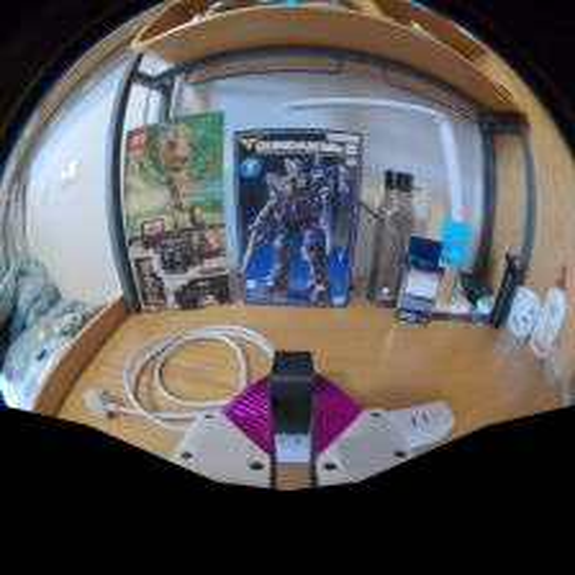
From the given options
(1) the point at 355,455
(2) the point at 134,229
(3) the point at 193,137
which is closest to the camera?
(1) the point at 355,455

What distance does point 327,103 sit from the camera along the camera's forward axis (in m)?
0.297

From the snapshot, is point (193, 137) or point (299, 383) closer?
point (299, 383)

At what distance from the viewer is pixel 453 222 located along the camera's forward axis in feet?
0.989

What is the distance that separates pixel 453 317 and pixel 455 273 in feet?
0.307

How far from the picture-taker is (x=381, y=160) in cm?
43.0

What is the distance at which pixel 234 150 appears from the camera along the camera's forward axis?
0.282m

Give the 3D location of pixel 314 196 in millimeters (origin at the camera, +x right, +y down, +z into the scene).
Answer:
(39, -134, 314)

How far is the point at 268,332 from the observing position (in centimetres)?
34.3

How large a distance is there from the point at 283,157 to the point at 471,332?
1.480 ft

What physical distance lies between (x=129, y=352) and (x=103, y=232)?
1.770 feet

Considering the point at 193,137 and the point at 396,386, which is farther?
the point at 193,137

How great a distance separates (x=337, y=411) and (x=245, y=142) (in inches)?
13.32

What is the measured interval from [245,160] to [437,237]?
0.512m

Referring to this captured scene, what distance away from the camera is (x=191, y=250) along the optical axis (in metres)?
0.362

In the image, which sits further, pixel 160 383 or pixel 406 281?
pixel 406 281

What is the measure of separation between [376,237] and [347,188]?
11.9 centimetres

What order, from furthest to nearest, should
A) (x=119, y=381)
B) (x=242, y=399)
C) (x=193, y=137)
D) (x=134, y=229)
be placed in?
(x=134, y=229) → (x=193, y=137) → (x=119, y=381) → (x=242, y=399)

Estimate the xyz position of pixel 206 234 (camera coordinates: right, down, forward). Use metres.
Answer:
(-0.139, -0.089, 0.361)

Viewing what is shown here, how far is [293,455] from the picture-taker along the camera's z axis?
15.6cm

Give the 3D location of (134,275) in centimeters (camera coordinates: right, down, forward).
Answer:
(-29.2, -2.1, 35.5)

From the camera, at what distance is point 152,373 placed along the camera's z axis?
0.249 m

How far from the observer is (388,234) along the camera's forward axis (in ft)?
1.167
